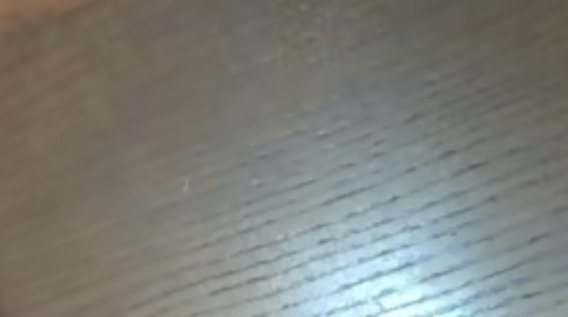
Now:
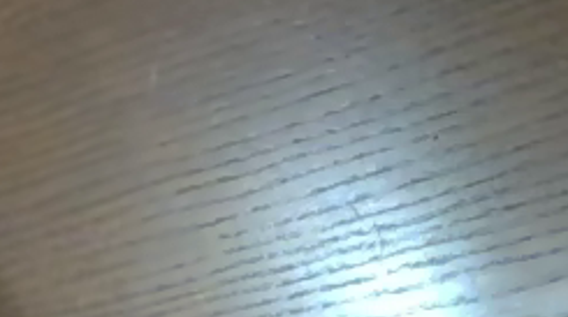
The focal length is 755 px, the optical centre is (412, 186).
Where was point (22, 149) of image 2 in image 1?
[65, 259]
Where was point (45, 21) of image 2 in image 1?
[86, 142]
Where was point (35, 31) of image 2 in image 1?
[77, 151]
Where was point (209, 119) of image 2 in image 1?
[239, 224]
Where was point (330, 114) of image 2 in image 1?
[352, 215]
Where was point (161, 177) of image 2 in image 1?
[195, 279]
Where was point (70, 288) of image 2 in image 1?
out of view
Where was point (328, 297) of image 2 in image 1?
out of view
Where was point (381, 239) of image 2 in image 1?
out of view
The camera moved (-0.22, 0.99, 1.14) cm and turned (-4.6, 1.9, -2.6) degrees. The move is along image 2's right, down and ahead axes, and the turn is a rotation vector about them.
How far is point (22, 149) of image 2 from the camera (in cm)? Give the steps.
Match in image 1: (65, 259)
Lens distortion: small
Without the rotation = (65, 259) rotated by (4.6, -1.9, 2.6) degrees = (34, 182)
Parallax in y = 182 − 149 = 33 px
Pixels from centre = 182 − 186 = -4 px
Depth = (focal length × move down − pixels from centre × move ahead) ÷ parallax = (755 × 0.99 − (-4) × 1.14) ÷ 33 = (747.45 − (-4.56)) ÷ 33 = 752.01 ÷ 33 = 22.8 cm
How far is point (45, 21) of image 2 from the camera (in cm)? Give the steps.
Match in image 1: (86, 142)
Lens distortion: small
Without the rotation = (86, 142) rotated by (4.6, -1.9, 2.6) degrees = (57, 64)
Parallax in y = 64 − 21 = 43 px
Pixels from centre = 64 − 186 = -122 px
Depth = (focal length × move down − pixels from centre × move ahead) ÷ parallax = (755 × 0.99 − (-122) × 1.14) ÷ 43 = (747.45 − (-139.08)) ÷ 43 = 886.53 ÷ 43 = 20.6 cm
